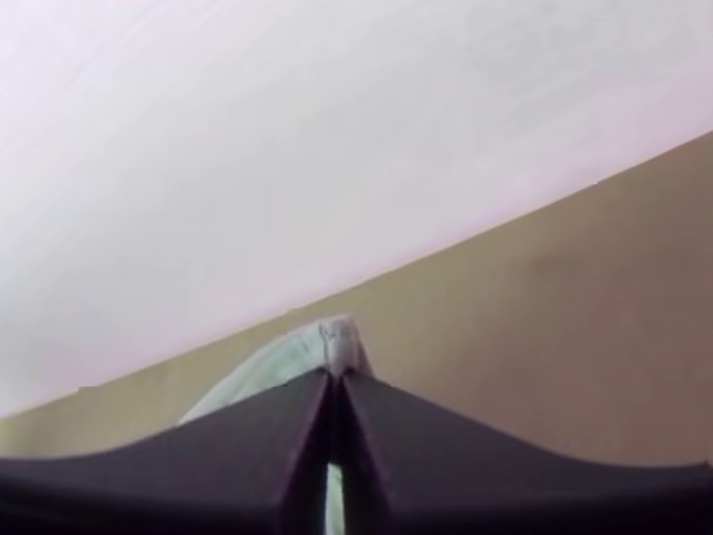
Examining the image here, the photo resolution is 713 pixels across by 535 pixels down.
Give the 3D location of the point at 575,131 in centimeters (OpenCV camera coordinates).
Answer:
(12.2, -7.4, 28.8)

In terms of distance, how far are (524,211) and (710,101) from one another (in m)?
0.133

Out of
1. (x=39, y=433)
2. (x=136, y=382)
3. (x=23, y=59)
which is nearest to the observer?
(x=23, y=59)

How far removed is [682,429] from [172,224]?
0.306 m

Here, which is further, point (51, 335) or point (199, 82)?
point (51, 335)

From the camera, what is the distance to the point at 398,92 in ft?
0.914

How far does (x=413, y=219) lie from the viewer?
0.335 m

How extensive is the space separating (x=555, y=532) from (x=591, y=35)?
0.275 meters

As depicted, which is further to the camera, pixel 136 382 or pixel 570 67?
pixel 136 382

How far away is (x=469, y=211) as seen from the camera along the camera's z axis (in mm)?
328

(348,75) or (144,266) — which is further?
(144,266)

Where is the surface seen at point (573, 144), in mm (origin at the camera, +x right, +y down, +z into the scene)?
(122, -68, 293)

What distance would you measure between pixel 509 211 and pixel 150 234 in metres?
0.227

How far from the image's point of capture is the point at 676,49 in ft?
0.822

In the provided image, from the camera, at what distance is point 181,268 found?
0.372 meters

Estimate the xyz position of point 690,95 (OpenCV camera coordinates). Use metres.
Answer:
(0.190, -0.094, 0.266)

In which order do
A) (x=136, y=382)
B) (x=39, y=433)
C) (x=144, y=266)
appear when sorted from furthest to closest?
(x=39, y=433) → (x=136, y=382) → (x=144, y=266)

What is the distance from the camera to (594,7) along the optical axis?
24.0 centimetres

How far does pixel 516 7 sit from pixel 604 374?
176 mm

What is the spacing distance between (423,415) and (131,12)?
254 mm

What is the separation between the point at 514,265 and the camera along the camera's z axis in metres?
0.289

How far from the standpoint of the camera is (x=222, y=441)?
0.062 meters

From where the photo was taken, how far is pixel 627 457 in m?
0.199
